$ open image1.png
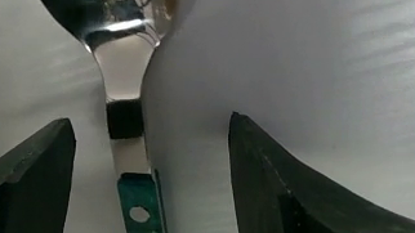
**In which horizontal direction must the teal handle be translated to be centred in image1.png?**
right

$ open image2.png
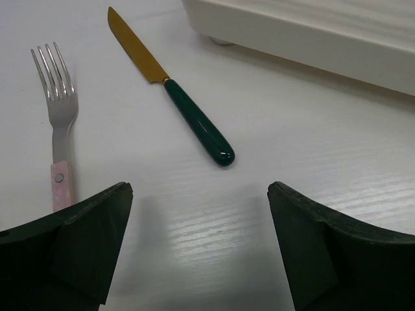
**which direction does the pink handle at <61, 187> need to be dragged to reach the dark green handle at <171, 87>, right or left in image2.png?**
right

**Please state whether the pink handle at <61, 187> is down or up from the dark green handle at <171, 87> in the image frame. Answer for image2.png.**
down

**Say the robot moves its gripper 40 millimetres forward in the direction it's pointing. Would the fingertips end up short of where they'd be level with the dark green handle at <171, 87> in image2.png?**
yes

